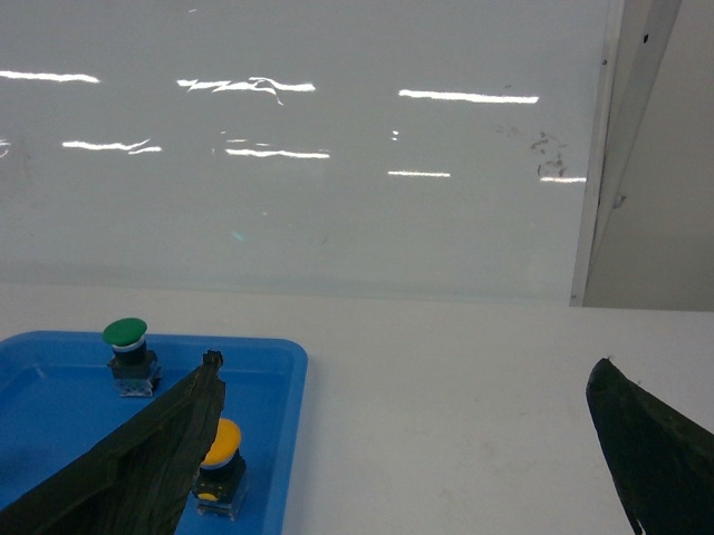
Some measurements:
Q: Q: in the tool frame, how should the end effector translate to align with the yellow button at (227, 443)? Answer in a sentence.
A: You point straight at the yellow button at (227, 443) after moving 11.0 centimetres left and 19.3 centimetres down.
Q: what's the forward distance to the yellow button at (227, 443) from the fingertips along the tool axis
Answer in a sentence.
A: The fingertips would draw even with the yellow button at (227, 443) after a forward move of 14.0 centimetres.
